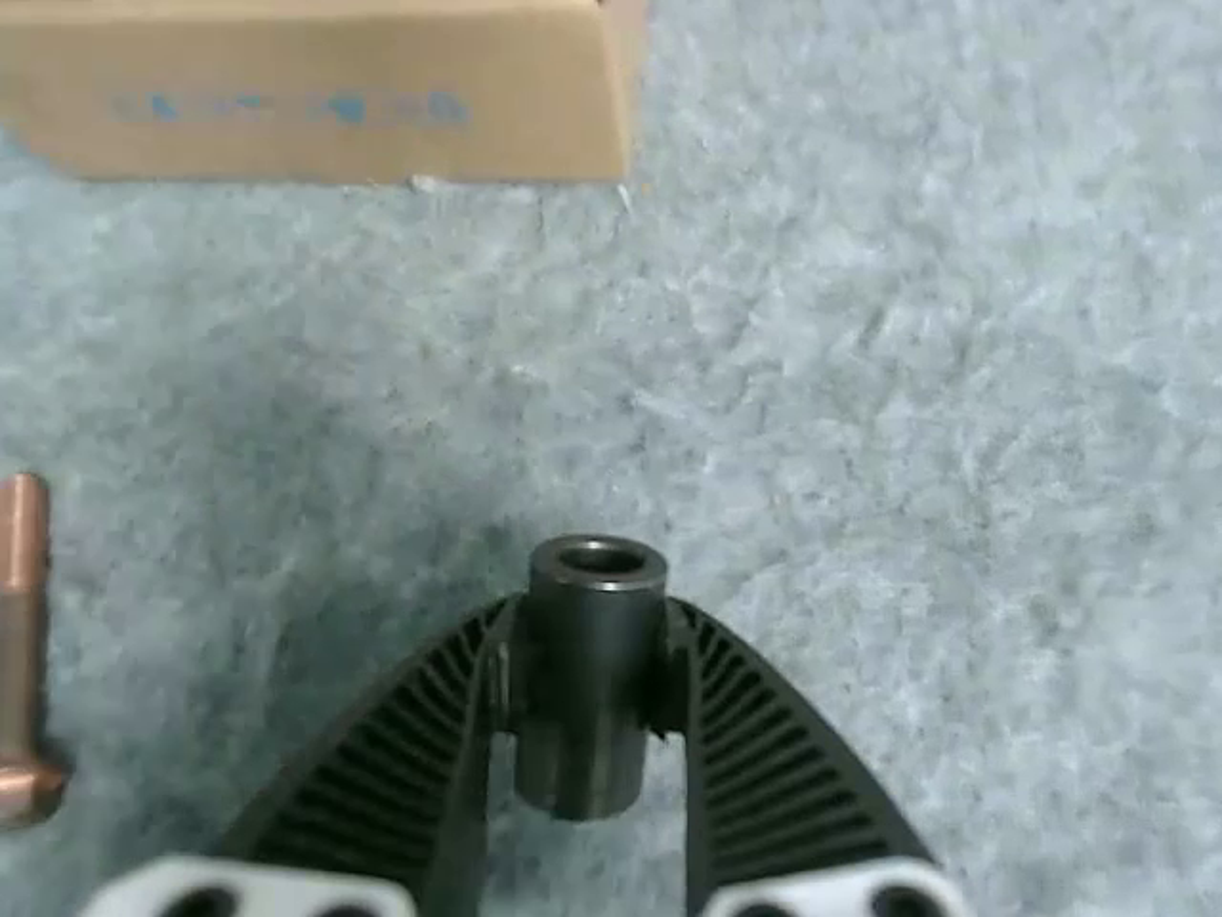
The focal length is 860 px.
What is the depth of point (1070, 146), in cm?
19.6
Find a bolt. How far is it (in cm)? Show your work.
Position in the image: (21, 652)
Edge pixels: (34, 474), (34, 824)
Apparent size = 824 - 474 = 350 px
Physical size ≈ 7.3 cm
Depth = focal length · physical size / apparent size = 860 · 7.3 / 350 = 17.9 cm
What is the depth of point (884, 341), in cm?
18.4
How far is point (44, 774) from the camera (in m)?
0.16
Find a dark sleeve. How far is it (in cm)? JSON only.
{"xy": [594, 709], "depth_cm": 11.9}
